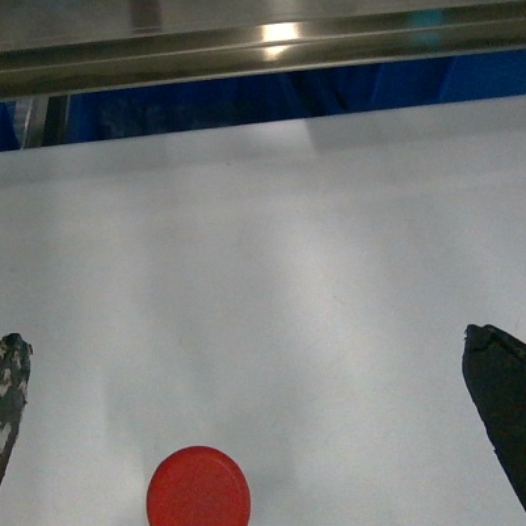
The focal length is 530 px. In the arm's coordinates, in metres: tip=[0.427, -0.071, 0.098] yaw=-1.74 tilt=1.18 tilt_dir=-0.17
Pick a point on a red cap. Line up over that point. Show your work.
Red cap: pixel (200, 492)
Going straight down, the gripper lands at: (237, 479)
Error right in the picture ≈ -0.013 m
Error up in the picture ≈ -0.004 m
Picture right, in the arm's axes = (cos(yaw), sin(yaw)) = (cos(-1.74), sin(-1.74)) = (-0.168, -0.986)
Picture up, in the arm's axes = (-sin(yaw), cos(yaw)) = (0.986, -0.168)
Move = error right × picture right + error up × picture up = -0.013 × (-0.168, -0.986) + (-0.004) × (0.986, -0.168) = (-0.002, 0.013) m
Goal = tip + move = (0.427, -0.071) + (-0.002, 0.013) = (0.425, -0.058) m
Length of the move = √((-0.002)² + 0.013²) = 0.013 m
Already lined up (within 0.02 m)? 0.013 < 0.02, so yes
